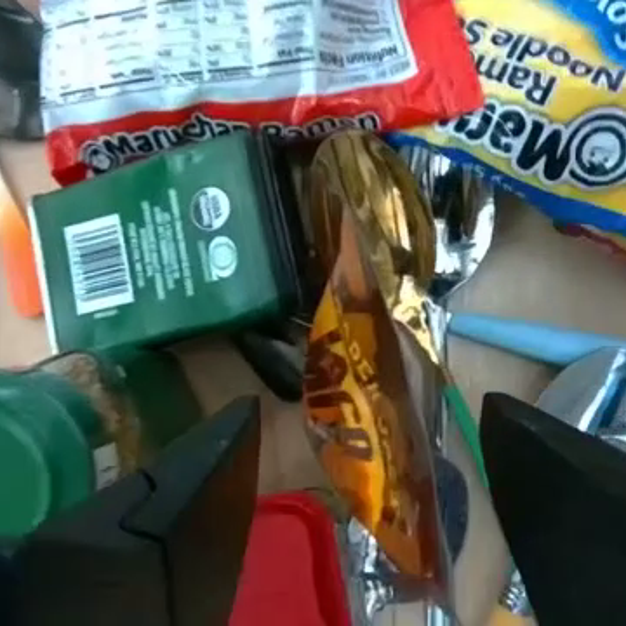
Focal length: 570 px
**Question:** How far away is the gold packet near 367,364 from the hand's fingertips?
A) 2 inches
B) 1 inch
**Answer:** A)

